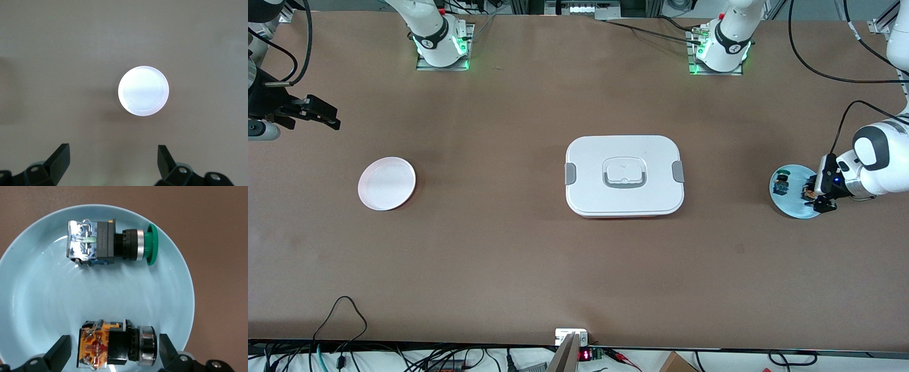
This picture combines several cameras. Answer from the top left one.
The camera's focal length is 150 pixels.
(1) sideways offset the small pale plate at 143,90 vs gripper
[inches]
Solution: right: 3
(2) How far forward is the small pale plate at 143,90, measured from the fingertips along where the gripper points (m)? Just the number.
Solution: 0.40
